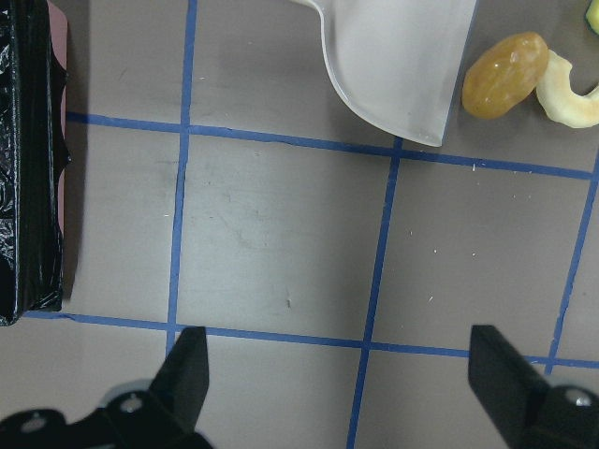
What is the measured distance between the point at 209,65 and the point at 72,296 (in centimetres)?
31.0

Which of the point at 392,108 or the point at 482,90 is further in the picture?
the point at 392,108

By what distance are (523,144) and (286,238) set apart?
292 mm

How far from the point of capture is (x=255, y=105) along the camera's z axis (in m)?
0.480

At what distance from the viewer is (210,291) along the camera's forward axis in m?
0.519

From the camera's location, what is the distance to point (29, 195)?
1.313 feet

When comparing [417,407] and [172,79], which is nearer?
[172,79]

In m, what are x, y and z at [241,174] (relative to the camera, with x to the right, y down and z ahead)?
(-0.073, -0.055, 0.494)

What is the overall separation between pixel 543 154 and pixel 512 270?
0.463 feet

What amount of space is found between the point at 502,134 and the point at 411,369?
12.00 inches

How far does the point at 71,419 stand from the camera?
53.7cm

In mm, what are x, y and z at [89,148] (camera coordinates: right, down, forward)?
(-239, -83, 481)

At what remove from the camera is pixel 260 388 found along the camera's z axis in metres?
0.546

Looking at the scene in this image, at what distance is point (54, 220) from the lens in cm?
45.7

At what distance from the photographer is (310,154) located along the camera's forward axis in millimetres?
493

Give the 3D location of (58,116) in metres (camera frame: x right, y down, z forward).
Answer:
(-0.249, -0.107, 0.437)

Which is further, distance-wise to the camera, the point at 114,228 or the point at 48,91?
the point at 114,228

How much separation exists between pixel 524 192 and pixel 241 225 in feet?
1.090

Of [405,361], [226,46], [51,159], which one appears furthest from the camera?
[405,361]

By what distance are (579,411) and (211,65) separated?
1.503 feet

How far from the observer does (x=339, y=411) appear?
1.828ft

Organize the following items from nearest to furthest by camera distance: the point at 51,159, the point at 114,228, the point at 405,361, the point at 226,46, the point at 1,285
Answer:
the point at 1,285, the point at 51,159, the point at 226,46, the point at 114,228, the point at 405,361

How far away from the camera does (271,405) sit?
55.2 centimetres
